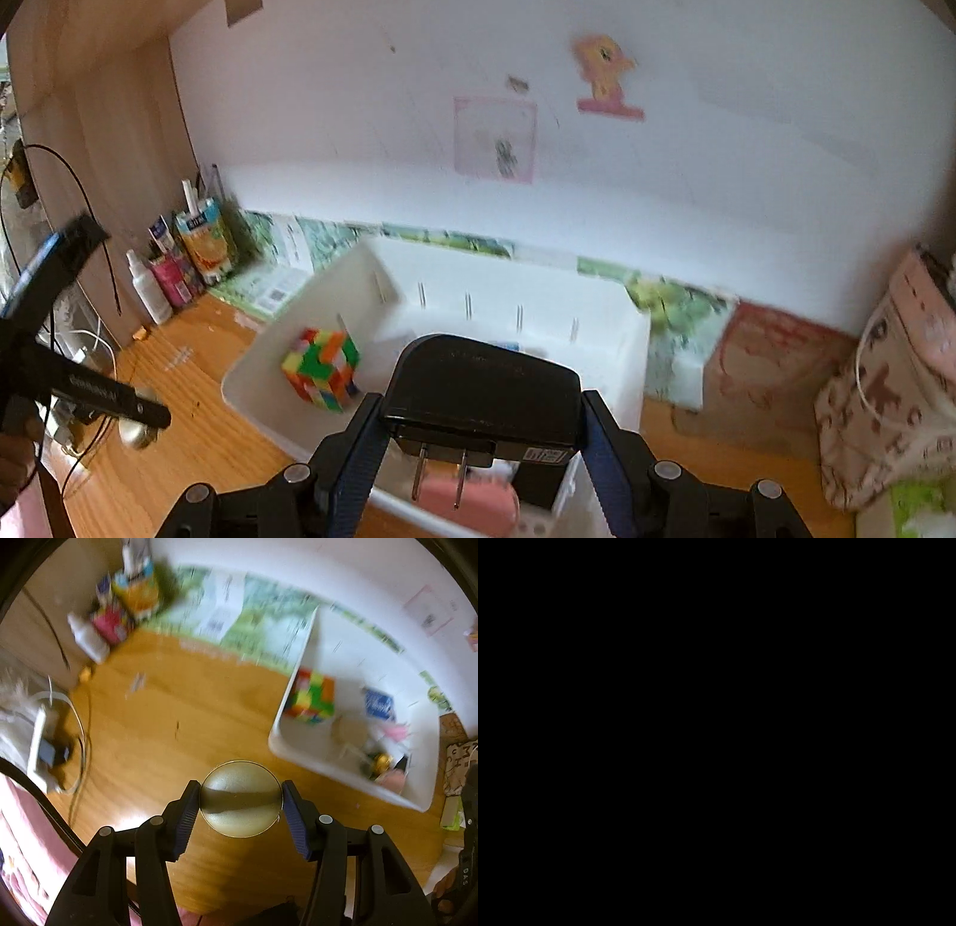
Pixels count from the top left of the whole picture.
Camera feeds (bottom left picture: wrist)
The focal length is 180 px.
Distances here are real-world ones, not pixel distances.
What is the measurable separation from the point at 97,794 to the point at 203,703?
22.4cm

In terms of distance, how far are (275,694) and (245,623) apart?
15.1 centimetres

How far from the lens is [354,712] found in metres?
0.24

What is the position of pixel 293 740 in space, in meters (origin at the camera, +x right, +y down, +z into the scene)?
(0.070, 0.004, 0.236)

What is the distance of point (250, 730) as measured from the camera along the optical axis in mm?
241

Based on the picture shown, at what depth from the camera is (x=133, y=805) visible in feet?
0.70

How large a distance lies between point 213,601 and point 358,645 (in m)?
0.29

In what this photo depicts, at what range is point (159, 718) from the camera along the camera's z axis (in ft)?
0.79

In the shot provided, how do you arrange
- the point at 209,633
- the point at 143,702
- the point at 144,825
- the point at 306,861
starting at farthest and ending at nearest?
the point at 209,633 > the point at 143,702 > the point at 306,861 > the point at 144,825

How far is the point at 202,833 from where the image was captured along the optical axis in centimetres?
21.1

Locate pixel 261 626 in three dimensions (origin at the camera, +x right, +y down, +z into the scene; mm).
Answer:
(39, -197, 281)

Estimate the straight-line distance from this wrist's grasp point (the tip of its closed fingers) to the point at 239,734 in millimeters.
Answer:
116

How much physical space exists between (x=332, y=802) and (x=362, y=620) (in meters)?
0.29

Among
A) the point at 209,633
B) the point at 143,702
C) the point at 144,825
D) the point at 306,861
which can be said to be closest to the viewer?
the point at 144,825

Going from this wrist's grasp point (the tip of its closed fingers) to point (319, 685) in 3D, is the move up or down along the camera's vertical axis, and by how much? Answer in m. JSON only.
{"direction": "up", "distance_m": 0.096}

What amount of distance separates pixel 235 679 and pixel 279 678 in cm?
6.5

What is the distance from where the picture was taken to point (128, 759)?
0.23 m

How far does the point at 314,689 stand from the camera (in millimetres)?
196

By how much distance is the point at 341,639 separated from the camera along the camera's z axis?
0.869 feet

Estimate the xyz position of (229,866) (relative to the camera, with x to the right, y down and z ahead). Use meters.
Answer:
(-0.013, 0.172, 0.202)

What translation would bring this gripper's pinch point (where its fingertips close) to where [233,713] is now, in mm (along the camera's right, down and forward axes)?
(-8, -67, 115)

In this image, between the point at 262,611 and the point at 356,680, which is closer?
the point at 356,680

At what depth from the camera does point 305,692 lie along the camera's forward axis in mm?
194

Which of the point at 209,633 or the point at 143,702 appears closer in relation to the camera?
the point at 143,702

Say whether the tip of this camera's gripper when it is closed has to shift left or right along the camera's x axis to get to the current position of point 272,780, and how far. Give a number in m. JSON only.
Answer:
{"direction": "right", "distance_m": 0.020}

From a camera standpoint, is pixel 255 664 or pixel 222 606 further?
pixel 222 606

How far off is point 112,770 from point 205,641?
25.1cm
